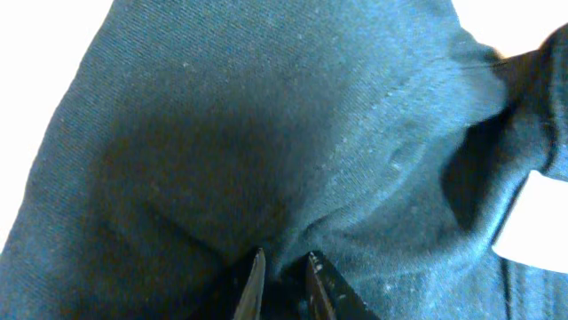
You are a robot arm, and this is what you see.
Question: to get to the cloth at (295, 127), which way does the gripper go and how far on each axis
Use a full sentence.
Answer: Relative to the jaws and in their own frame, the cloth is 4 mm to the right, 39 mm up and 23 mm forward.

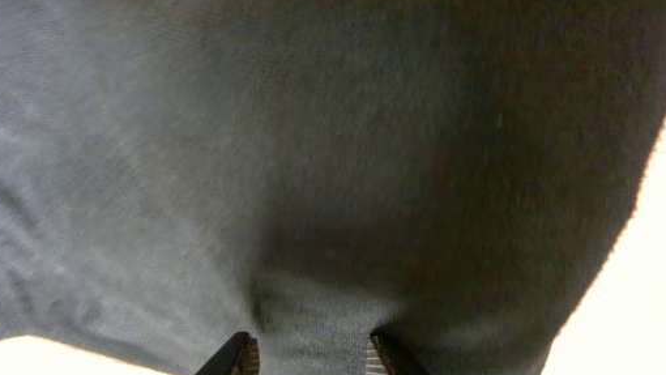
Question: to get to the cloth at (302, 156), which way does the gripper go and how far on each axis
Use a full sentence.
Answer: Relative to the jaws and in their own frame, the cloth is 2 mm to the left, 35 mm up and 35 mm forward.

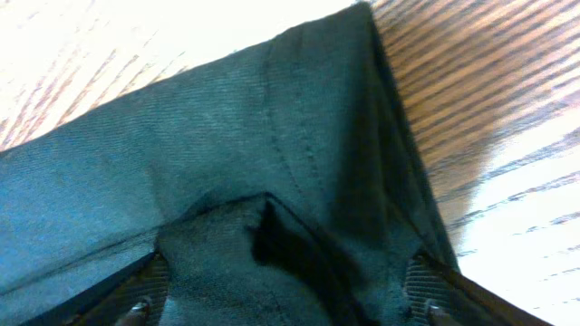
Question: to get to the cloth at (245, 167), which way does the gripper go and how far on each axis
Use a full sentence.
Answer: Relative to the jaws and in their own frame, the cloth is 11 mm to the left, 36 mm up and 1 mm forward.

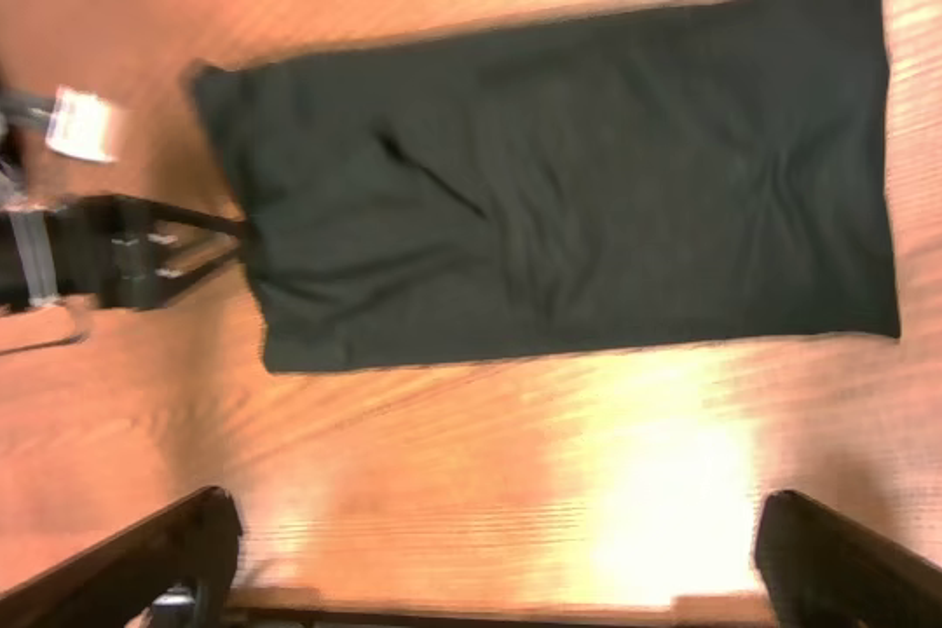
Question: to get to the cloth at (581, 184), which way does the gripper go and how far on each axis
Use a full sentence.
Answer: Relative to the jaws and in their own frame, the cloth is 46 mm to the right, 3 mm up and 254 mm forward.

